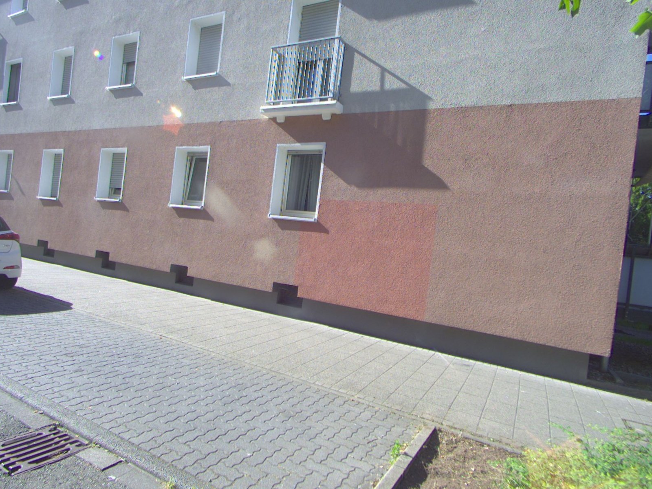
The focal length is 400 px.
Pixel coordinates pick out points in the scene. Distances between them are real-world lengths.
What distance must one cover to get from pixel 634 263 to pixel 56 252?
13.6 metres

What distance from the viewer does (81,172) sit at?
10845mm

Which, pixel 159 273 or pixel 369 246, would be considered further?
pixel 159 273

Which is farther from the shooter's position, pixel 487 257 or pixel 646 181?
pixel 646 181

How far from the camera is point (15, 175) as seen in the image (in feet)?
40.8

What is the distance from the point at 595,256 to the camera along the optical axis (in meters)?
5.46

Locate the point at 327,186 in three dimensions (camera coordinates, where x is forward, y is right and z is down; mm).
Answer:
(7336, 28, -1011)

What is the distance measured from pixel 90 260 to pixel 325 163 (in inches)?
294

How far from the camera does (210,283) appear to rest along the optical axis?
8.70 meters

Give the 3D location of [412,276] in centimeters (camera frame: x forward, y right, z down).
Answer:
(655, 139, 50)

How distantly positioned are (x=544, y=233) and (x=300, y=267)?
399 cm

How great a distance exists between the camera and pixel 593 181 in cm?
554

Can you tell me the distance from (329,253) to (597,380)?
4.33 m

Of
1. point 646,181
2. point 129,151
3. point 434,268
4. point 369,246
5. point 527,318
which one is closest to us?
point 527,318

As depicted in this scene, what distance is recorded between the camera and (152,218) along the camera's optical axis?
30.9ft

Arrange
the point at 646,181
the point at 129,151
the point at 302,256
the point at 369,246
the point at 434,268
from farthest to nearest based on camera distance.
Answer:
the point at 129,151, the point at 646,181, the point at 302,256, the point at 369,246, the point at 434,268

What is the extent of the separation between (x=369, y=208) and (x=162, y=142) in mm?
5519

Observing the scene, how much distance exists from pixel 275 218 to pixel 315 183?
1.13 m

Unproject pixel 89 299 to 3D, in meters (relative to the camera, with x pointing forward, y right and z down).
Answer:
(7.28, -4.41, 0.99)

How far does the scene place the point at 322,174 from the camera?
292 inches

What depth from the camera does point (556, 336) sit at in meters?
5.59

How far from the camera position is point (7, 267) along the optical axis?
6.92 meters

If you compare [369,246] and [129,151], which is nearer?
[369,246]
